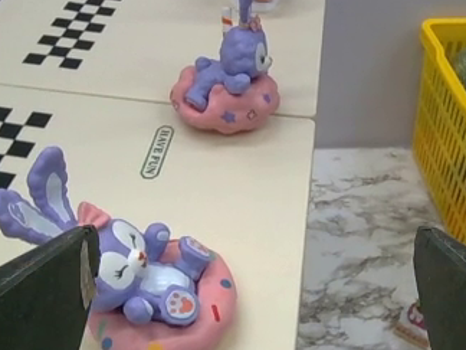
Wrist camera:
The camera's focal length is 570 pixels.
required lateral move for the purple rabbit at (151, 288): left
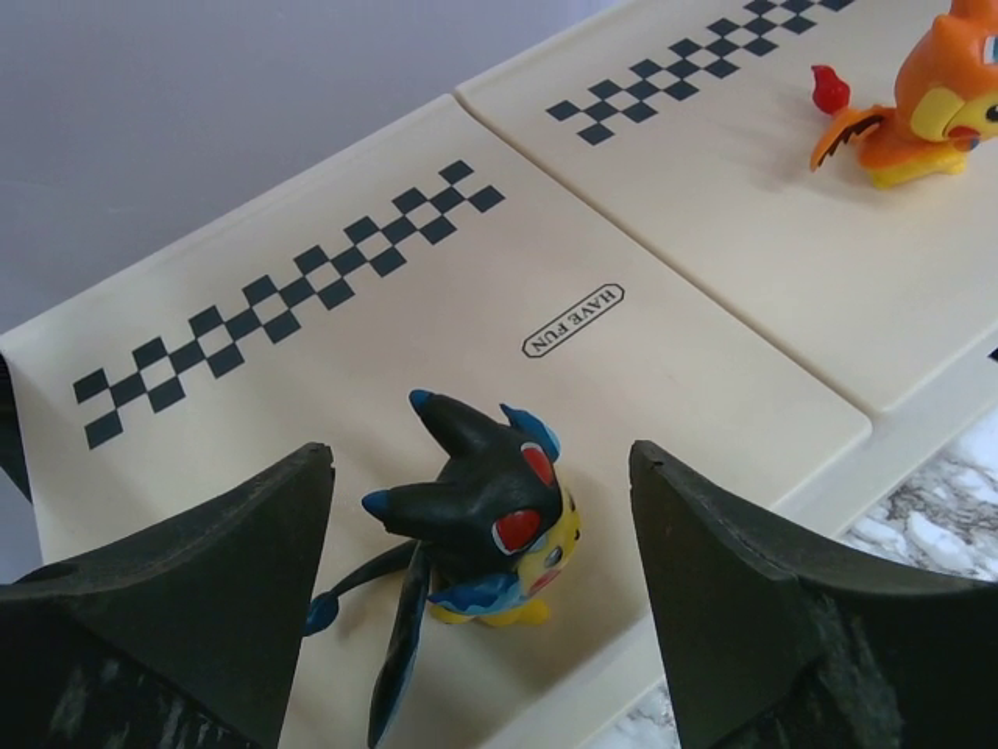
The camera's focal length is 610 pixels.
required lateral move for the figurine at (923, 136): right
